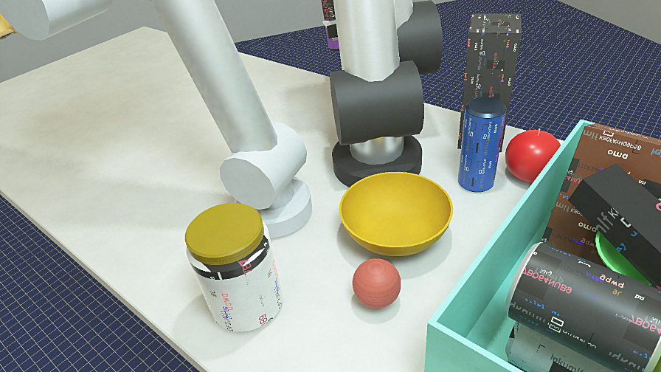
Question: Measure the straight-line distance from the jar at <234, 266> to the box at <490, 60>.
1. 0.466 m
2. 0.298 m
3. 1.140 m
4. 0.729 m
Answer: 1. 0.466 m

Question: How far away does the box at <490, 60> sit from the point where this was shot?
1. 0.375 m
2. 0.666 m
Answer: 2. 0.666 m

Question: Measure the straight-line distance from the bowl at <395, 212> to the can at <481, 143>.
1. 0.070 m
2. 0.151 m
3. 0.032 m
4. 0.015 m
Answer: 2. 0.151 m

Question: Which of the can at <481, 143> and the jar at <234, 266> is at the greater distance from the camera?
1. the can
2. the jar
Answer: 1. the can

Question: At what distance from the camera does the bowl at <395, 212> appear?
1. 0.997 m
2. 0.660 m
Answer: 2. 0.660 m

